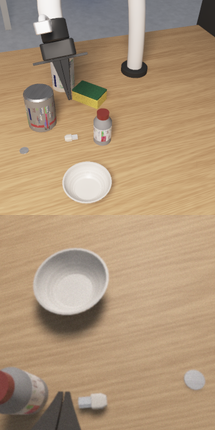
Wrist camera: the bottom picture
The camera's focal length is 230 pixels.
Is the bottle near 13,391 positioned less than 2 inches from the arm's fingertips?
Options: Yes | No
No

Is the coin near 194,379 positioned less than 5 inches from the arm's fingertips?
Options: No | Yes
No

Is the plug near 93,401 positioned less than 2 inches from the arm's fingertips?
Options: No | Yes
No

